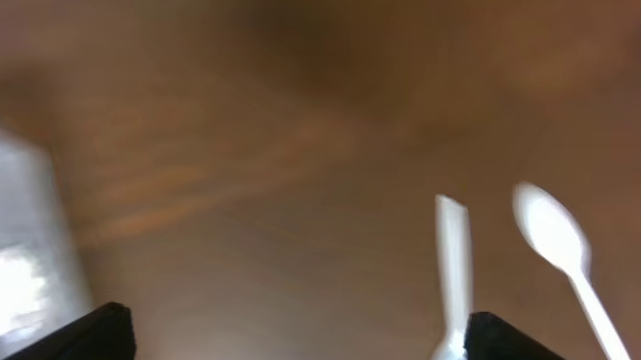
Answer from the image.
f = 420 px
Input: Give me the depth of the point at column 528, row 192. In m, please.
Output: 0.333 meters
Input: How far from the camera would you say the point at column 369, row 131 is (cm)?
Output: 33.3 centimeters
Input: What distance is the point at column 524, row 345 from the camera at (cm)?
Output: 7.8 centimeters
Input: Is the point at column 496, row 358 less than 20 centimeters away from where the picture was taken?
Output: Yes
